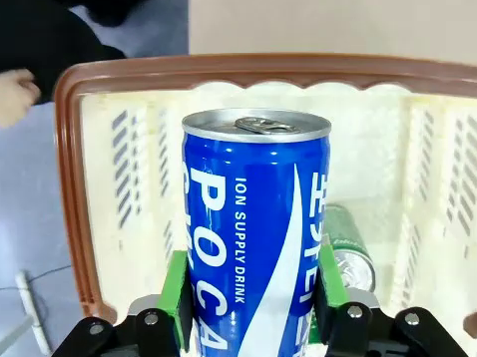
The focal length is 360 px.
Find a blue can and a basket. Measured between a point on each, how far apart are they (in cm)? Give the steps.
Blue can: pixel (255, 164), depth ≈ 10.3 cm
Basket: pixel (432, 140), depth ≈ 28.0 cm
Gap across the image ≈ 15.3 cm
Depth gap = 28.0 - 10.3 = 17.7 cm
Straight-line distance = sqrt(gap across the image^2 + depth gap^2) = sqrt(15.3^2 + 17.7^2) = 23.4 cm
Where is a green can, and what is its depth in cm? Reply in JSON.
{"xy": [355, 264], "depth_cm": 24.3}
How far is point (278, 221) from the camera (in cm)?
10.8
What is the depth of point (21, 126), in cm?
126.1
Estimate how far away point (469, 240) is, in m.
0.205
